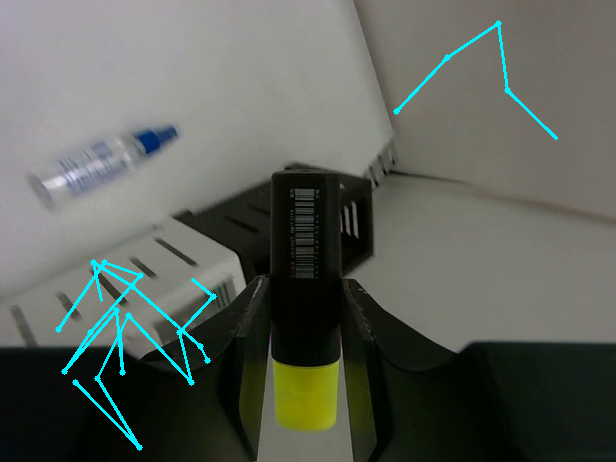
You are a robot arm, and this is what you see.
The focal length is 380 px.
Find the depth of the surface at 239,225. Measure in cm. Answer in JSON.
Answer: {"value_cm": 37.5}
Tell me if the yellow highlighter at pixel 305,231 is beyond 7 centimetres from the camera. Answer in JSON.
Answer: {"value": true}
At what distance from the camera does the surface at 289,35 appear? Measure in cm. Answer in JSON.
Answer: {"value_cm": 45.4}
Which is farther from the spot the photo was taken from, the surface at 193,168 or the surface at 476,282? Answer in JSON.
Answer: {"value": "surface at 476,282"}
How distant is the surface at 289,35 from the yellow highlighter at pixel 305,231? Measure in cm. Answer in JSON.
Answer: {"value_cm": 40.2}
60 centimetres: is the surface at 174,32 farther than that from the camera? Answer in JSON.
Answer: {"value": false}
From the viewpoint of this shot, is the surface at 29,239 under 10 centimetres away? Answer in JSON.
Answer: {"value": false}
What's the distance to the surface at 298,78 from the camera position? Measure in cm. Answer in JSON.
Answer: {"value_cm": 48.3}
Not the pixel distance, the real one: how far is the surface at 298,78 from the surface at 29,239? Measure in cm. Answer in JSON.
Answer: {"value_cm": 34.5}
